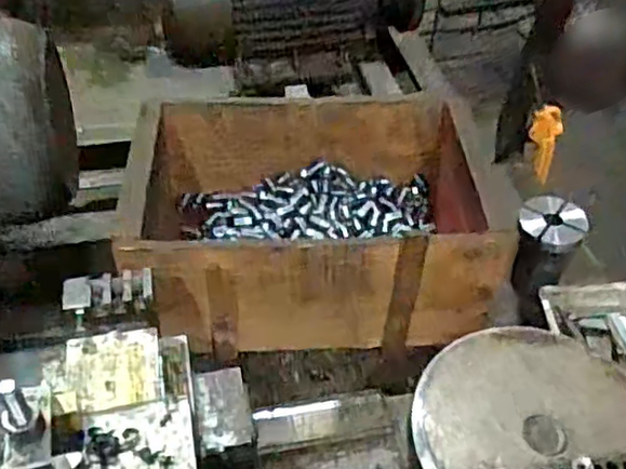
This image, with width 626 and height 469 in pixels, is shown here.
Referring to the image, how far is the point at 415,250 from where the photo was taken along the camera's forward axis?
0.629m

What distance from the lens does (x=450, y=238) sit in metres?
0.633

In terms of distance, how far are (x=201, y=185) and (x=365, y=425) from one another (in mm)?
397

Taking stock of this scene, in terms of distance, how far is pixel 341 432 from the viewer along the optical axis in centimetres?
54.3

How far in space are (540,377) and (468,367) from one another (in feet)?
0.179

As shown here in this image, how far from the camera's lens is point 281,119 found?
0.804 metres

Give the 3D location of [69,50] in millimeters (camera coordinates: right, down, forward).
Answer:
(-401, -304, 1164)

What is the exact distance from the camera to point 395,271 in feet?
2.129

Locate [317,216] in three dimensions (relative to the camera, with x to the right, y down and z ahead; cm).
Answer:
(0.5, -2.0, 80.4)

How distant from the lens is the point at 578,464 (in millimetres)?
475

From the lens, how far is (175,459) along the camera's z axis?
434mm

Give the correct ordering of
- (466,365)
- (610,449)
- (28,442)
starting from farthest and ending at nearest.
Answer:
(466,365) > (610,449) > (28,442)

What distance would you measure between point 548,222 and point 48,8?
872 millimetres

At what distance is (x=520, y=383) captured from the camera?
0.548m

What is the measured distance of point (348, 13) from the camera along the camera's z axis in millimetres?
959

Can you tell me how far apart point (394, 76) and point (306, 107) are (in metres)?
0.429

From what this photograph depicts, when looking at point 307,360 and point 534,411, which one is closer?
point 534,411

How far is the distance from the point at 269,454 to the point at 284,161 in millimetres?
391

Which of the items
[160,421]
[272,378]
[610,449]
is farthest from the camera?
[272,378]

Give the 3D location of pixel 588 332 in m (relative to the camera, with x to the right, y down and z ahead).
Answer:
(0.287, 0.102, 0.744)

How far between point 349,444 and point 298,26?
1.981 feet

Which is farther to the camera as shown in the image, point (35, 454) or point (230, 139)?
point (230, 139)
